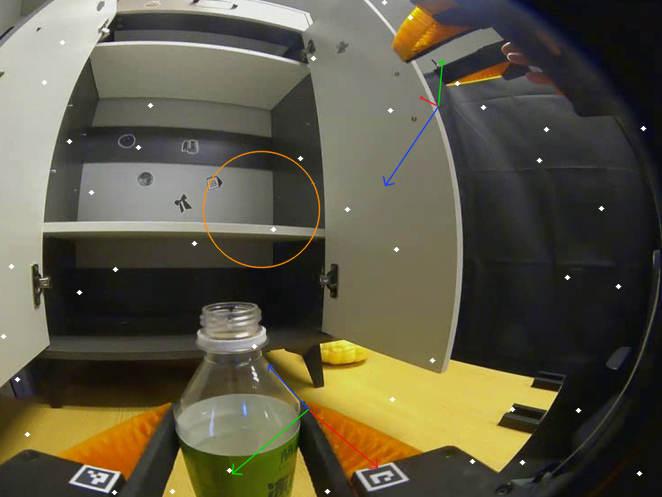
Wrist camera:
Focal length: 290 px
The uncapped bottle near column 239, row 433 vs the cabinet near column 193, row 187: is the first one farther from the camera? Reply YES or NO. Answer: NO
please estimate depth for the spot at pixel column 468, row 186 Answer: ~1250 millimeters
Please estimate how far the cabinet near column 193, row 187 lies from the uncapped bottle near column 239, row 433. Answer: ~685 millimeters
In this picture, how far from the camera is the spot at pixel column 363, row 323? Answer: ~418 millimeters
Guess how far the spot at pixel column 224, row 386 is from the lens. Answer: ~105 millimeters
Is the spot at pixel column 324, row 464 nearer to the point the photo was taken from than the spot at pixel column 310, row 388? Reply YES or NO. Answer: YES
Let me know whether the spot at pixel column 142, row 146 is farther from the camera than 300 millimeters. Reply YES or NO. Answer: YES
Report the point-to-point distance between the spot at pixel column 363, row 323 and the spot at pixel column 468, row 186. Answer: ~1142 millimeters
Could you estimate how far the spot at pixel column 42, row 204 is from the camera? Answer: ~243 millimeters
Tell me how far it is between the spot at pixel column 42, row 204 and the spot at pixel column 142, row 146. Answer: ~401 millimeters
